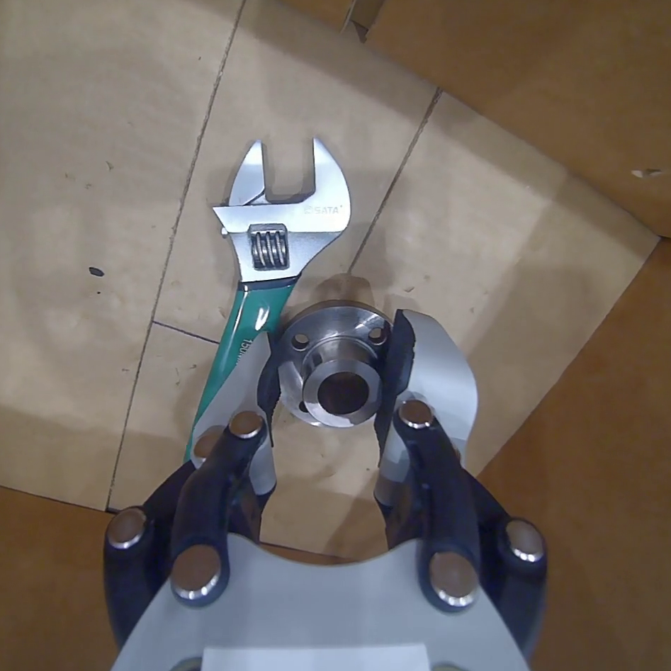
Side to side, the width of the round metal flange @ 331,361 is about 1.3 inches.
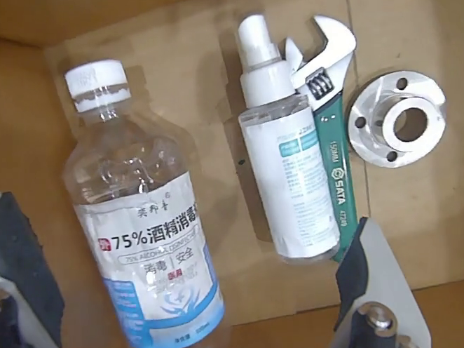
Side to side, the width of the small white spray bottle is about 1.6 inches.
